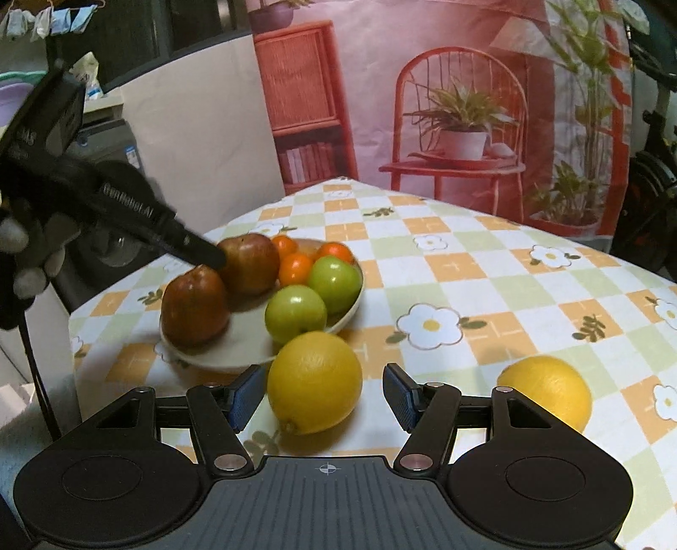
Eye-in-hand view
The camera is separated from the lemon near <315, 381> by 161 millimeters.
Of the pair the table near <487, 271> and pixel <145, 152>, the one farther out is pixel <145, 152>.
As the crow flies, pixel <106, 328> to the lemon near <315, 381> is 307 millimeters.
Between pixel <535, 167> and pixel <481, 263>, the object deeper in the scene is pixel <535, 167>.
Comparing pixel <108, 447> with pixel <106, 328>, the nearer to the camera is pixel <108, 447>.
